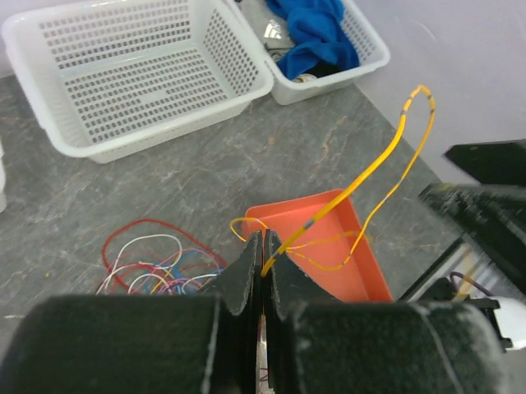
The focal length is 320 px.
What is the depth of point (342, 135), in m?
0.666
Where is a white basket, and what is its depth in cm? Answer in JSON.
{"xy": [121, 77], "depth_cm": 58.8}
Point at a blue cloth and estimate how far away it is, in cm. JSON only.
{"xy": [316, 33], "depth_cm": 60.6}
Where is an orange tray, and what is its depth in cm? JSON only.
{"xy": [358, 282], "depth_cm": 54.9}
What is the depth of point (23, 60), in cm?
45.4
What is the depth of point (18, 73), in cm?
43.8
